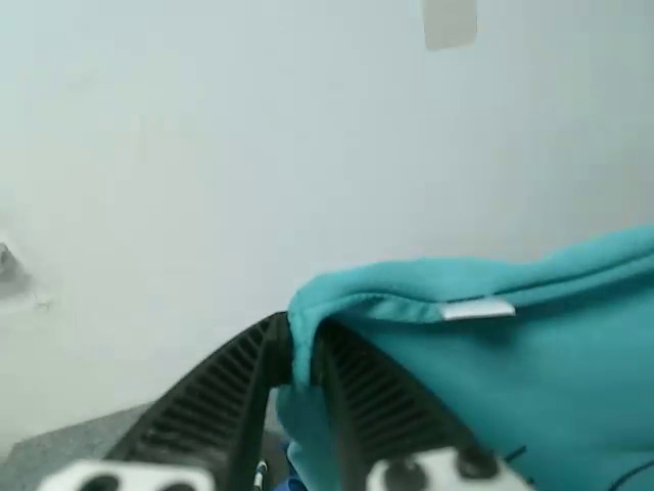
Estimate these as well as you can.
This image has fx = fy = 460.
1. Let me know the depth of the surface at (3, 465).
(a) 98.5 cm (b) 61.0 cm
b
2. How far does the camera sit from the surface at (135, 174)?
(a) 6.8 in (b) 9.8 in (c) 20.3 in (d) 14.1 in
c
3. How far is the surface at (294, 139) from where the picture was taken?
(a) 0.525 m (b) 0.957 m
a
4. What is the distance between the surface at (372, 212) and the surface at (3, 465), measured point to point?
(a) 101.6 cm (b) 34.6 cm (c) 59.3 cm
c
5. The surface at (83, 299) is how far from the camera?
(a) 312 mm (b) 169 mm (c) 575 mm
c
